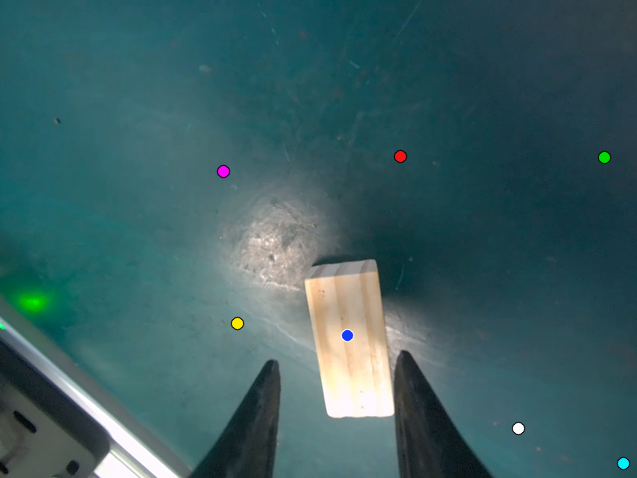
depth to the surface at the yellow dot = 13 cm.
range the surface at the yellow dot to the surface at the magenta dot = 7 cm.
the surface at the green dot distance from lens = 9 cm.
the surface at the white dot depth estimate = 13 cm.
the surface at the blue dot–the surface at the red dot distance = 7 cm.
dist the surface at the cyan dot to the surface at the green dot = 13 cm.
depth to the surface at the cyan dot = 12 cm.
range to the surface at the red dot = 10 cm.
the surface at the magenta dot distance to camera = 12 cm.
